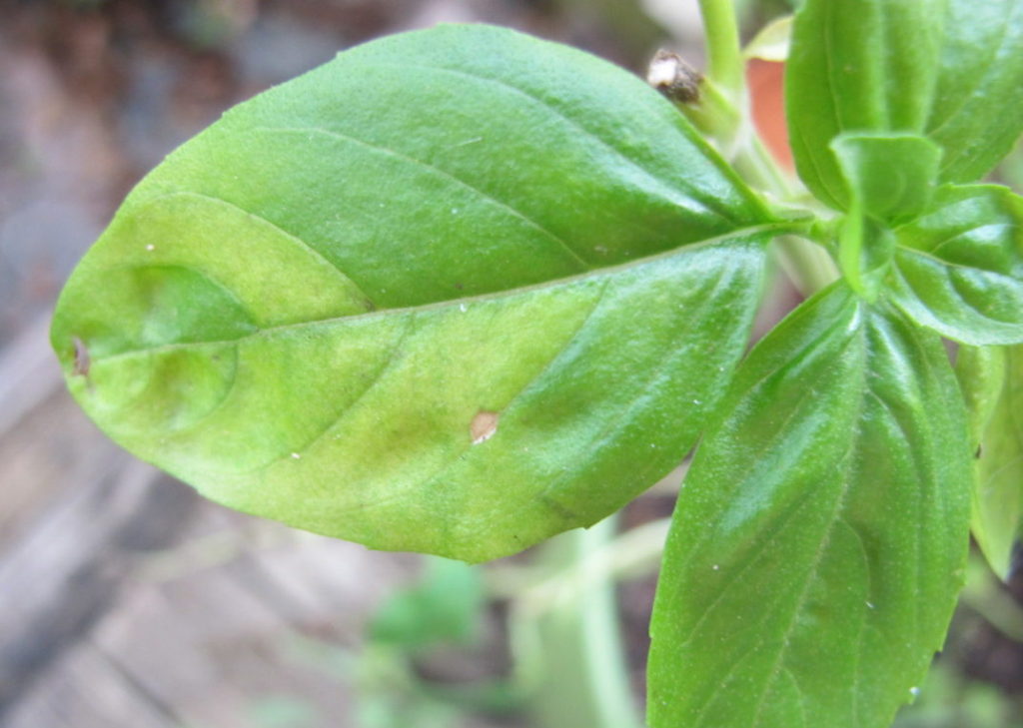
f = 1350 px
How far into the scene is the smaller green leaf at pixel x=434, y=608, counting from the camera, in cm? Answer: roughly 23.0 cm
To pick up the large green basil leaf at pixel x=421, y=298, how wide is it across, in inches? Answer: roughly 1.7 in
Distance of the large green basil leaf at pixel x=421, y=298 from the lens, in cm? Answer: roughly 10.9 cm
